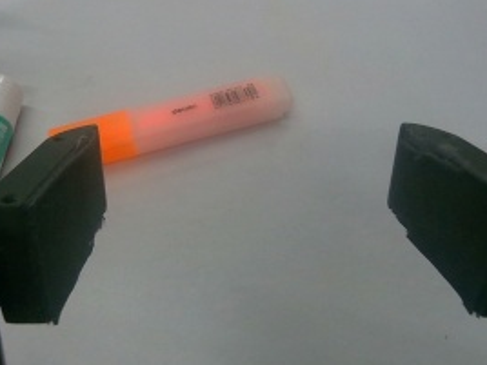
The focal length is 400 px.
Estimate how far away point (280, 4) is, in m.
0.263
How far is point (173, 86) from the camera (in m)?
0.226
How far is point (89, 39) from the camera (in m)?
0.257
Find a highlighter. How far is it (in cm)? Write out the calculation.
Position in the image: (140, 129)
Opposite edges: (167, 102), (177, 144)
Apparent size = sqrt((177 - 167)**2 + (144 - 102)**2) = 43 px
True size ~ 2.2 cm
Depth = focal length * true size / apparent size = 400 * 2.2 / 43 = 20.5 cm
